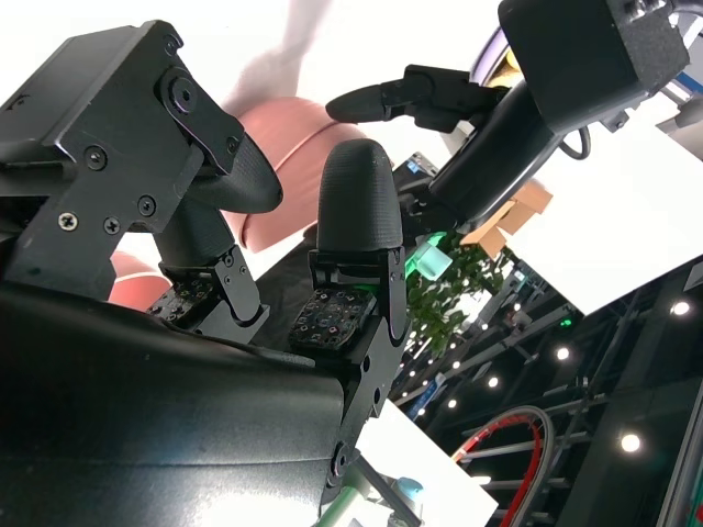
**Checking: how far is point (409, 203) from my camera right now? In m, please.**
0.29 metres.

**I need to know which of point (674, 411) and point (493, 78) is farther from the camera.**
Point (674, 411).

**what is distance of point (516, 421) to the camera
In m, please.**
4.55 metres.

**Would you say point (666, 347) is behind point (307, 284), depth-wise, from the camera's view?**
Yep.

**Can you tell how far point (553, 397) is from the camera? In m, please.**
4.33 metres.

